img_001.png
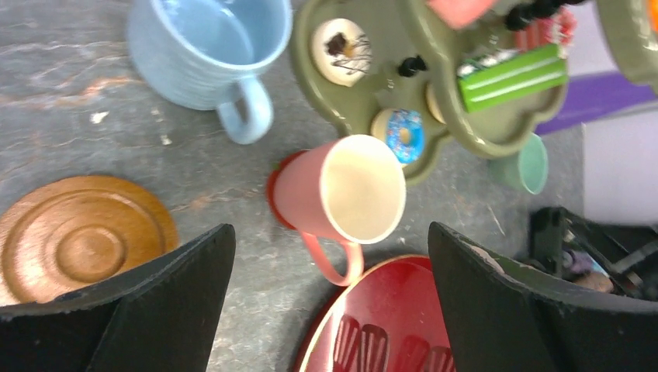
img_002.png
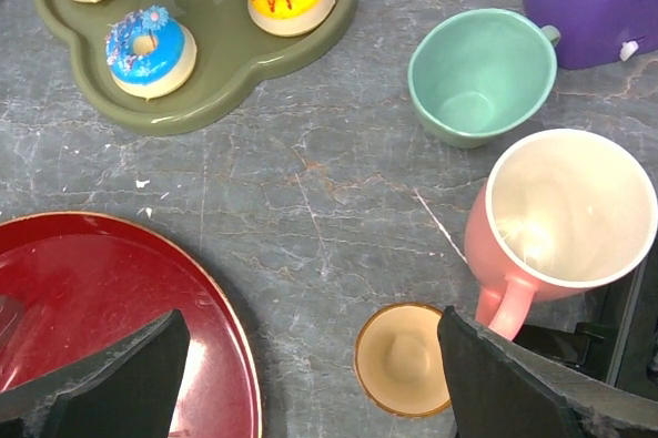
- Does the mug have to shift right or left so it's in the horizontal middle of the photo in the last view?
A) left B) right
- A
